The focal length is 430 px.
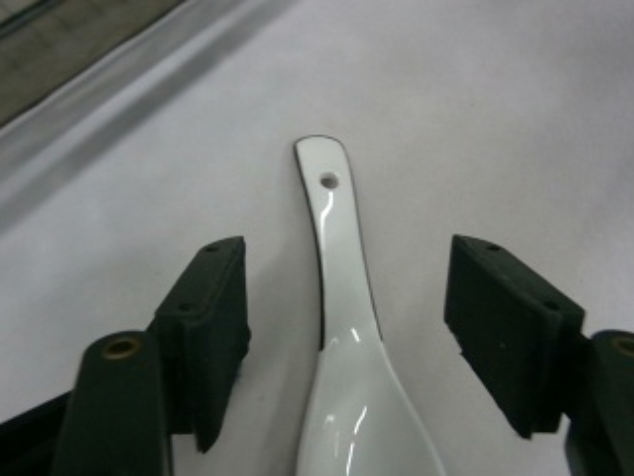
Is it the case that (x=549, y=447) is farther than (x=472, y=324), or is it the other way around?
(x=549, y=447)

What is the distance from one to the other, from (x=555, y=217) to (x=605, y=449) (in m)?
0.12

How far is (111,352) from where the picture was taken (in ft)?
0.21

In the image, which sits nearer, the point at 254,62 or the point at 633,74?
the point at 254,62

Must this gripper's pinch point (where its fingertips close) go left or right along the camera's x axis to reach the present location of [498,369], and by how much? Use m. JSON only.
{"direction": "right", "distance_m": 0.026}

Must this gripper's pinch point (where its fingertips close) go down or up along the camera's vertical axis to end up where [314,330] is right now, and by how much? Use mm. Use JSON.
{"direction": "down", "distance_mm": 21}

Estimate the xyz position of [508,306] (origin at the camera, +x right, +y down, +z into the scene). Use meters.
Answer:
(0.034, 0.012, 0.078)

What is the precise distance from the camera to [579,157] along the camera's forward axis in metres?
0.17

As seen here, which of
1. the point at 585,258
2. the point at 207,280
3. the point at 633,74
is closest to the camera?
the point at 207,280

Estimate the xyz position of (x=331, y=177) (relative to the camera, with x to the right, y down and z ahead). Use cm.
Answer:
(0.5, -1.9, 13.8)

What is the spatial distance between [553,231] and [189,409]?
14.8 centimetres

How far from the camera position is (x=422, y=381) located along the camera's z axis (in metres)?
0.14

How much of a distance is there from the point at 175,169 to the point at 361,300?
2.78 inches

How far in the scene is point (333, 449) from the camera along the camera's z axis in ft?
0.41

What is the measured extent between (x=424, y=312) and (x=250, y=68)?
10.2 centimetres

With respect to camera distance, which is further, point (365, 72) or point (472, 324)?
point (365, 72)

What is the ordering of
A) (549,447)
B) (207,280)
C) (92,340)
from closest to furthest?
(207,280) → (92,340) → (549,447)

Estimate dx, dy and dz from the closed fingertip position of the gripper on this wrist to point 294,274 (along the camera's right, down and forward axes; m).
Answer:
(-0.016, 0.004, 0.022)

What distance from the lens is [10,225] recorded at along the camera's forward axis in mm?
120

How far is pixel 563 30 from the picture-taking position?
0.621 feet

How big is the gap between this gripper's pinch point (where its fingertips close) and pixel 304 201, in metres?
0.04

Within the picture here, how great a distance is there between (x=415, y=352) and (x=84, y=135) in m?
0.12

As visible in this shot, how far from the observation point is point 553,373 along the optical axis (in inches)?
2.78

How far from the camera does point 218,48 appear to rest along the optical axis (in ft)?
0.48

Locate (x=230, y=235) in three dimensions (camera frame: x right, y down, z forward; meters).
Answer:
(-0.027, -0.001, 0.134)

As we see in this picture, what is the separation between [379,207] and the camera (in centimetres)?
14.8
